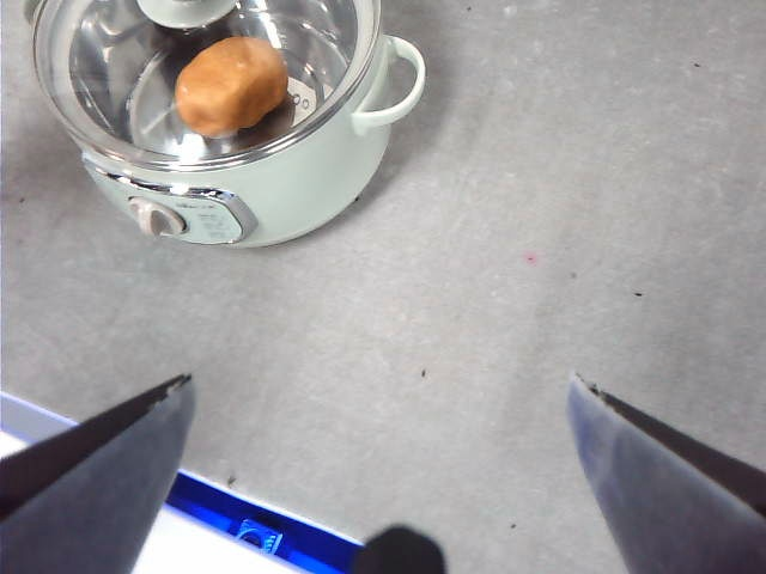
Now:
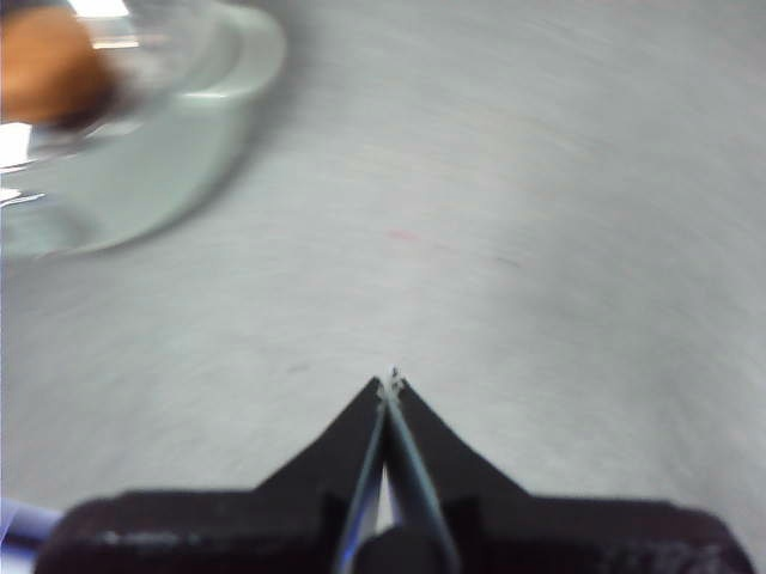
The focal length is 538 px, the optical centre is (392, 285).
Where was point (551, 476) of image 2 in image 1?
hidden
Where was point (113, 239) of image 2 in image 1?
[275, 238]
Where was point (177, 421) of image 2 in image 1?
[310, 406]
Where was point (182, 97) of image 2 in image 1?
[355, 117]
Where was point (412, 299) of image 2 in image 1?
[535, 320]
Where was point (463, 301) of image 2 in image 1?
[587, 328]
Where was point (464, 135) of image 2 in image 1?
[599, 168]
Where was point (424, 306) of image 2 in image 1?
[546, 328]
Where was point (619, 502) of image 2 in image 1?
on the gripper
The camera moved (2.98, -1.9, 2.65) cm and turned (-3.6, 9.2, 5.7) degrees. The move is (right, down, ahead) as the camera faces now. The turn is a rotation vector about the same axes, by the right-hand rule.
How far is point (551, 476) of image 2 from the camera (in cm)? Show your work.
Match in image 1: hidden, so can't triangulate
Depth: about 40.3 cm
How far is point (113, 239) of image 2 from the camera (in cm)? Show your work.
Match in image 1: (275, 238)
Lens distortion: small
With the camera's turn undone = (275, 238) rotated by (3.6, -9.2, -5.7) degrees = (173, 217)
Shift in x = 173 - 113 = 60 px
Pixels from centre = 173 - 392 = -219 px
Depth = (focal length * move right - pixels from centre * move ahead) / shift = (538 * 2.98 - (-219) * 2.65) / 60 = (1603.24 - (-580.35)) / 60 = 2183.59 / 60 = 36.4 cm
